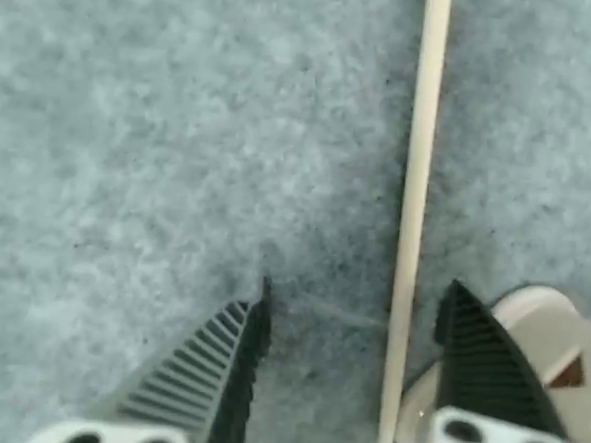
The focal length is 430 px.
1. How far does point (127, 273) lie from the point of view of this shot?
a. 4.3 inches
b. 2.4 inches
a
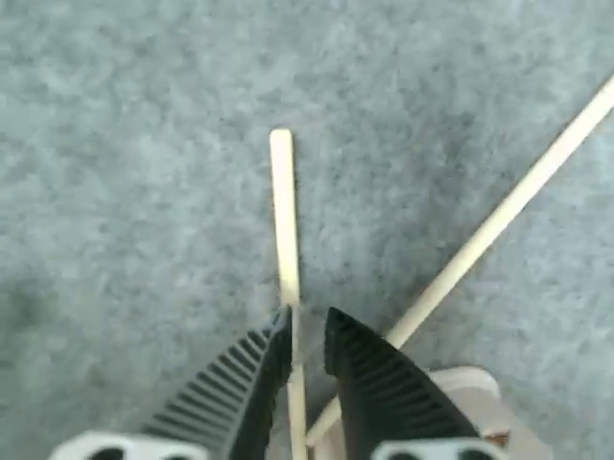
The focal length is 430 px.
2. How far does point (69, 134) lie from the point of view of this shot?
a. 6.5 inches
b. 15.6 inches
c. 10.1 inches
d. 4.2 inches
d
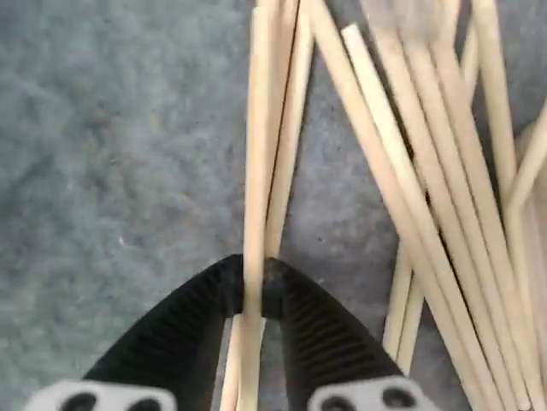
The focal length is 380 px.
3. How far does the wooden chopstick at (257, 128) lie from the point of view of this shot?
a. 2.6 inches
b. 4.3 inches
b
